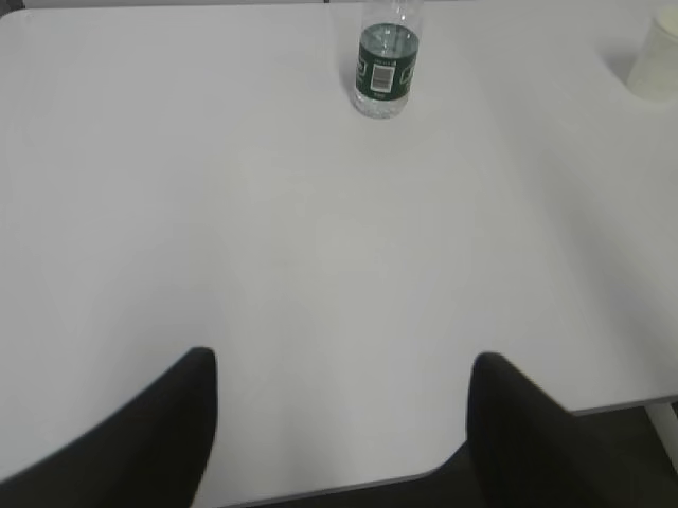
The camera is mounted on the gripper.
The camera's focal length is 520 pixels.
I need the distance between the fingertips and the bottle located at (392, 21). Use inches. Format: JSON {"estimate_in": 17.0}
